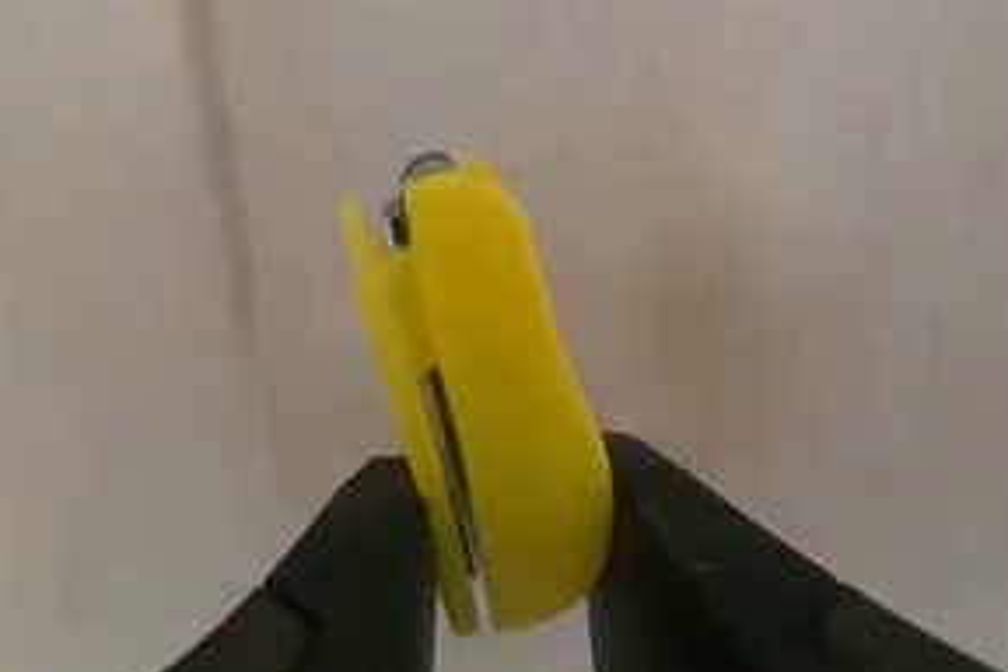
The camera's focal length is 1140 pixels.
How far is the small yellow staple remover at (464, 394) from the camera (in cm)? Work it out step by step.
Actual size: about 1.5 cm
Edges: (393, 415), (571, 365)
Size in the image = sqrt((571 - 393)^2 + (415 - 365)^2) = 185 px
Depth = focal length * actual size / size in the image = 1140 * 1.5 / 185 = 9.2 cm
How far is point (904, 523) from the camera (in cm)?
12.8
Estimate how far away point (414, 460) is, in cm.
9.5
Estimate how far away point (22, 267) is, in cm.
14.1
